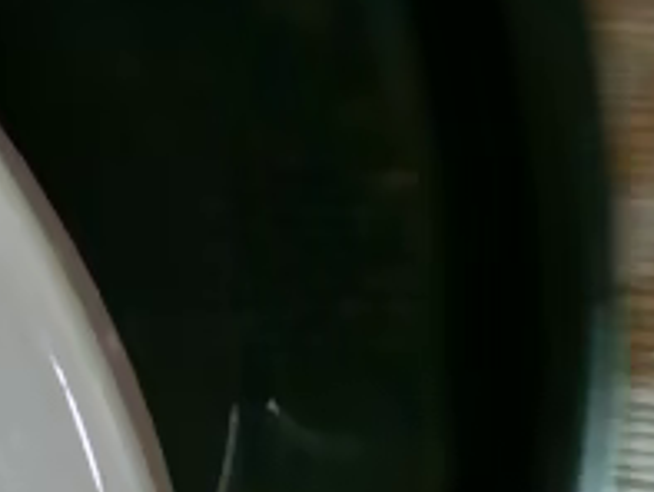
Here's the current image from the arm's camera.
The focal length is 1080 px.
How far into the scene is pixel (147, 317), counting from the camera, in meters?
0.140
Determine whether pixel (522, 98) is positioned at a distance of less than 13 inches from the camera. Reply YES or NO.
YES
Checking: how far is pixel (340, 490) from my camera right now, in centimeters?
14.5
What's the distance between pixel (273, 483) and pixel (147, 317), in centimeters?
2.9
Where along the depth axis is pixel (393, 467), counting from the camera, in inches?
5.7
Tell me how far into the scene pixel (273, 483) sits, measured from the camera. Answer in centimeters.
14.5
